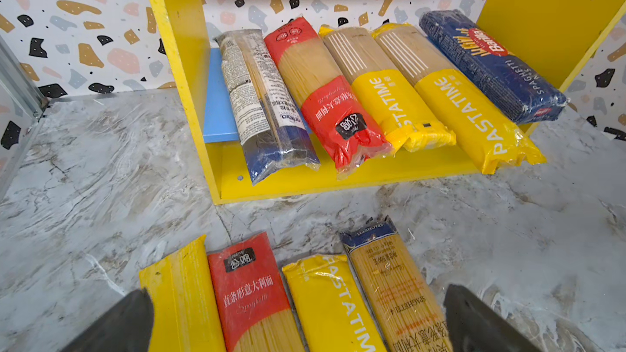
Approaching the red pack at (250, 300) to sweep it over to the yellow pack at (389, 102): come at it from the right or left, in camera terms?
a) left
b) right
a
Placing cropped thumbnails of the yellow pack at (389, 102) and the red pack at (250, 300) side by side in their original left-to-right order, which would be at the left end, the red pack at (250, 300) or the yellow pack at (389, 102)?
a) the yellow pack
b) the red pack
b
